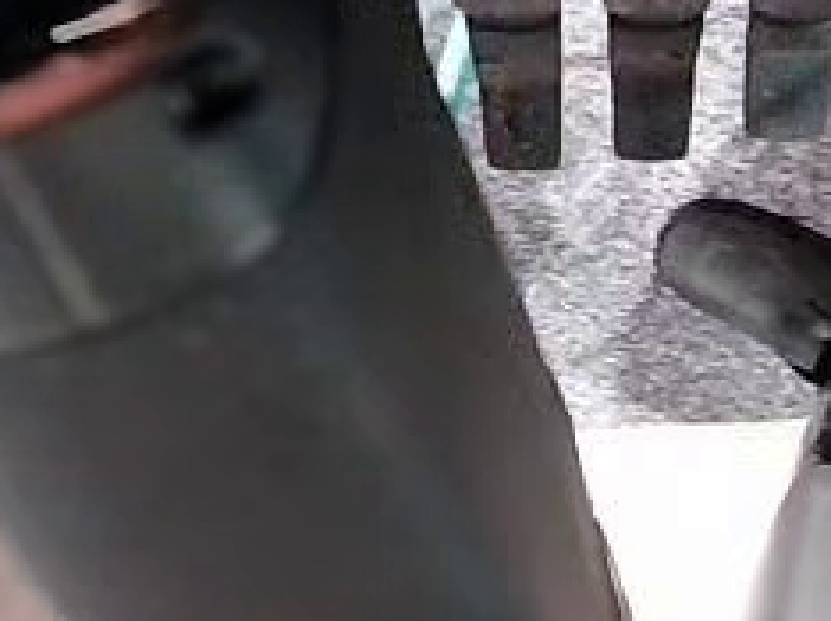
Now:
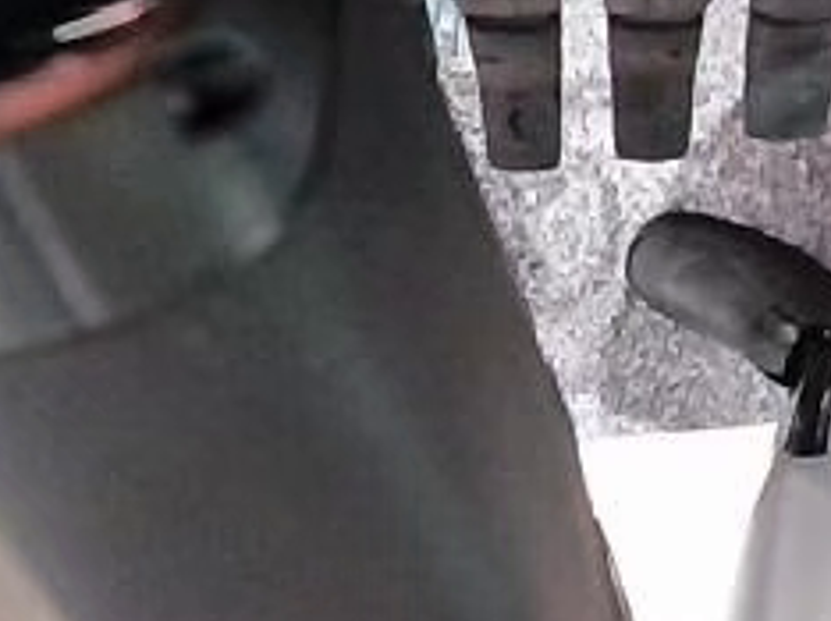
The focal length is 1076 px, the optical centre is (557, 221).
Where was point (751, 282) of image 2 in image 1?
[785, 274]
